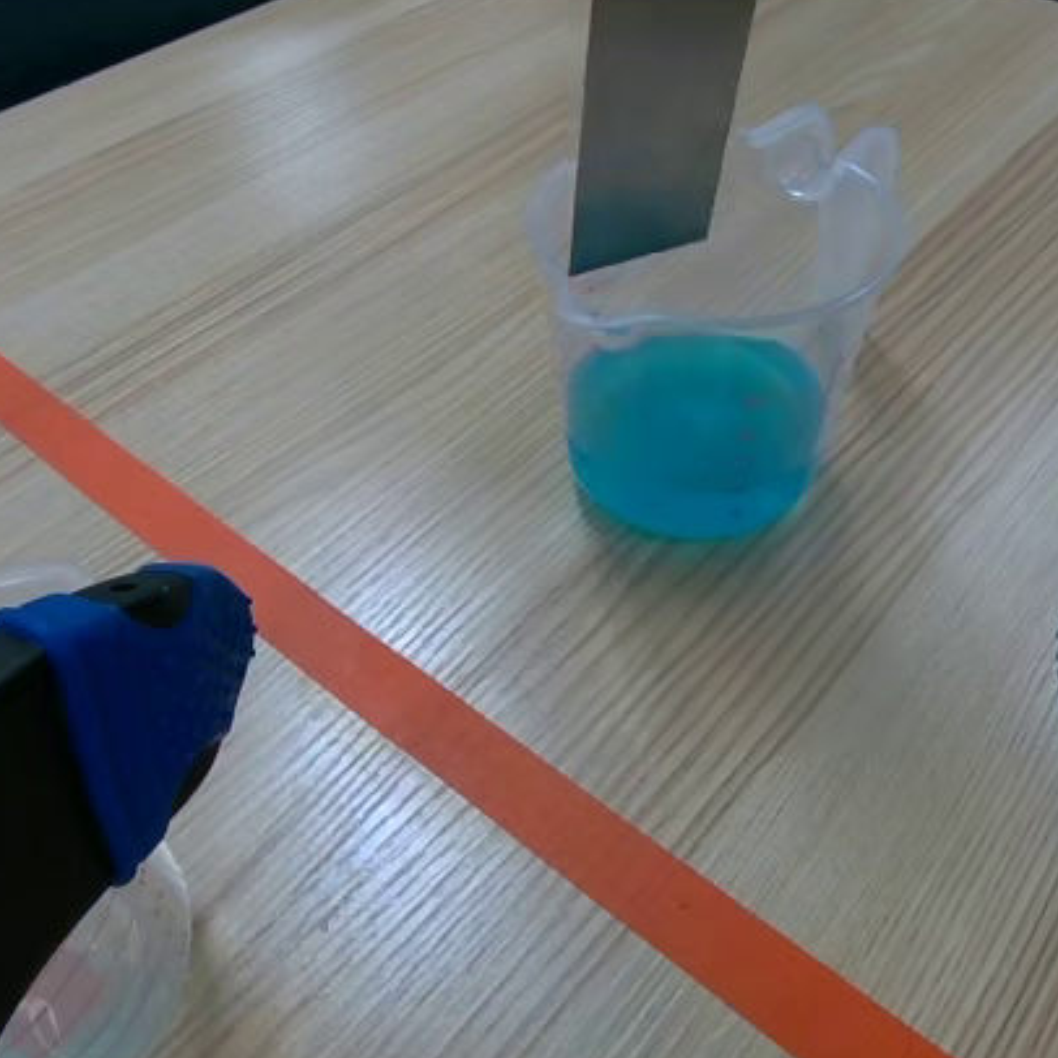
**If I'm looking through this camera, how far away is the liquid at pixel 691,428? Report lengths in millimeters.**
around 259 millimeters

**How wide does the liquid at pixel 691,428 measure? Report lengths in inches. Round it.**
around 3 inches

